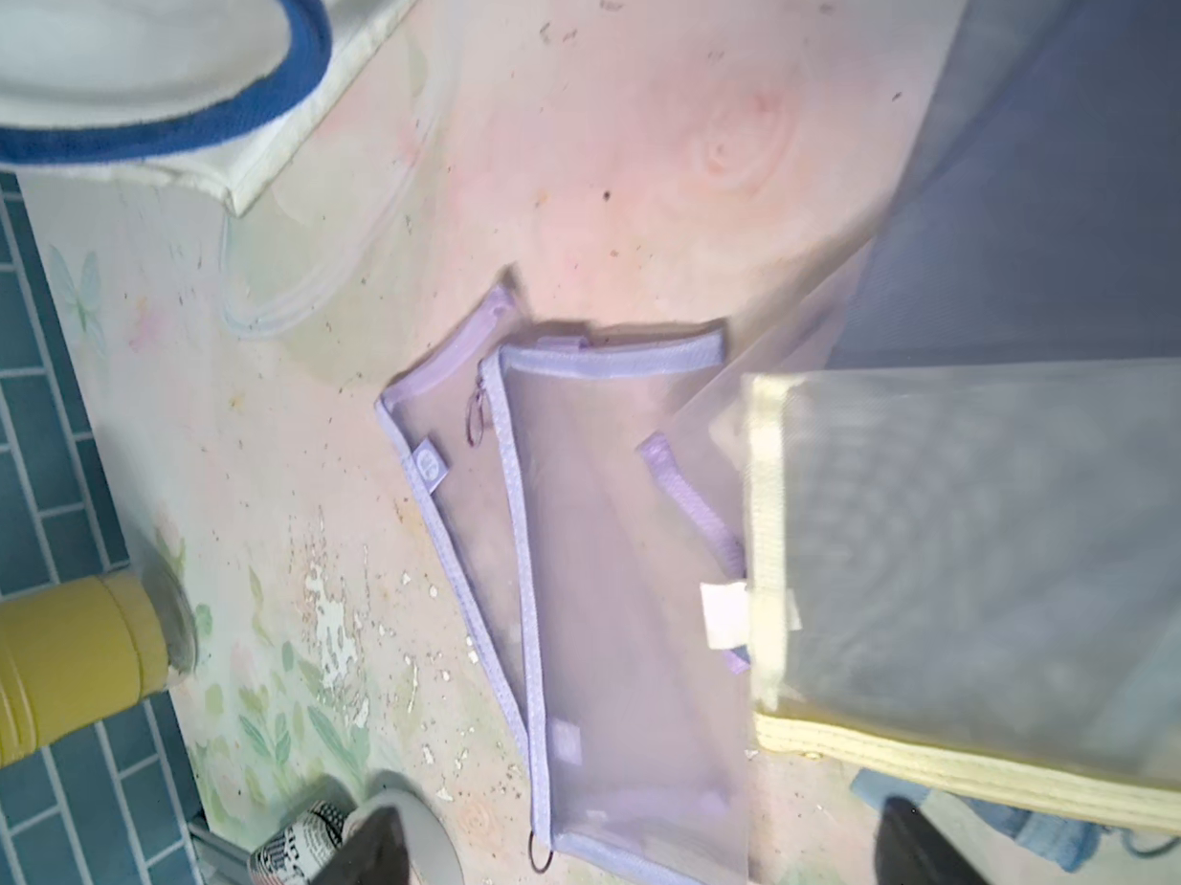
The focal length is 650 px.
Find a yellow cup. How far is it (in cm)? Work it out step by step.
Location: (26, 669)
Edges: (9, 601), (68, 732)
Size in the image = √((68 − 9)² + (732 − 601)²) = 144 px
True size ≈ 10.4 cm
Distance = focal length × true size ÷ size in the image = 650 × 10.4 ÷ 144 = 46.9 cm
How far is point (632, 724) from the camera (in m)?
0.292
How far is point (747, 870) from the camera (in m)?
0.277
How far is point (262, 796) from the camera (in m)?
0.555
